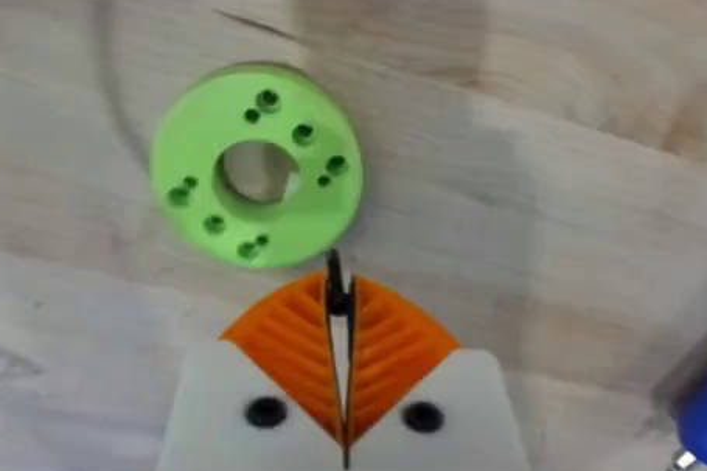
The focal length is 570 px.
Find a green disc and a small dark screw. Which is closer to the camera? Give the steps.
Green disc: at (255, 103), depth ≈ 22.2 cm
Small dark screw: at (266, 412), depth ≈ 14.4 cm
Compare the depths: 14.4 < 22.2
Closer to the camera: small dark screw
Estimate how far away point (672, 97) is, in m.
0.244
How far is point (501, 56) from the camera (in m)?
0.233
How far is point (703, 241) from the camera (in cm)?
28.3
